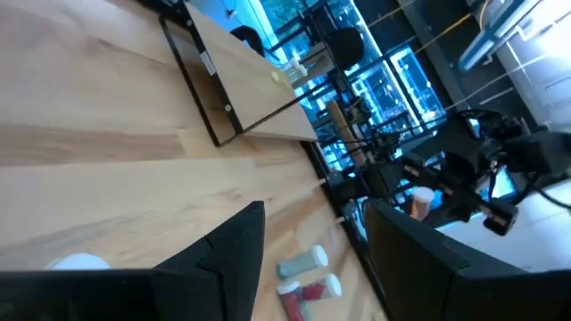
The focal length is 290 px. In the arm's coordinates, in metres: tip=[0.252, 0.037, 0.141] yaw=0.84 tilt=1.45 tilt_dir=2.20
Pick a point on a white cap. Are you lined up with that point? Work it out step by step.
White cap: at (319, 255)
Going straight down, the gripper lands at: (57, 320)
Gap right in the picture: about 0.197 m
Gap up in the picture: about 0.150 m
Picture right, in the arm's axes = (cos(yaw), sin(yaw)) = (cos(0.84), sin(0.84)) = (0.667, 0.745)
Picture up, in the arm's axes = (-sin(yaw), cos(yaw)) = (-0.745, 0.667)
Move = gap right * picture right + gap up * picture up = 0.197 * (0.667, 0.745) + 0.150 * (-0.745, 0.667) = (0.020, 0.247) m
Target = tip + move = (0.252, 0.037) + (0.020, 0.247) = (0.272, 0.284) m
Length of the move = sqrt(0.020^2 + 0.247^2) = 0.248 m
Lined up (within 0.02 m)? 0.248 >= 0.02, so no
